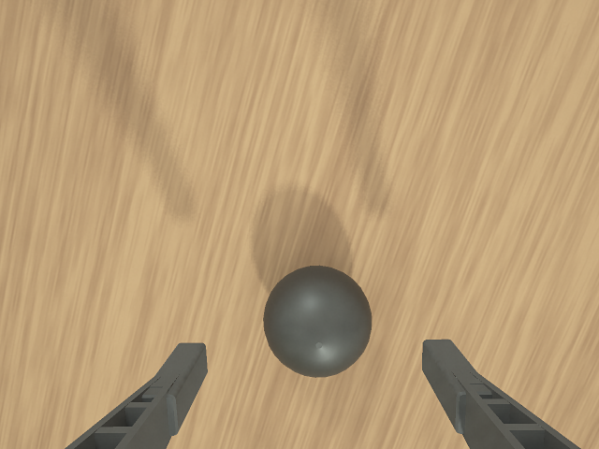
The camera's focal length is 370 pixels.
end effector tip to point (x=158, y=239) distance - 8.2cm
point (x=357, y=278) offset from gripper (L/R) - 1.9cm right
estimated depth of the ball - 11.9cm
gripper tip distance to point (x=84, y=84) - 13.3cm
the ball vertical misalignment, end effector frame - 1.0cm up
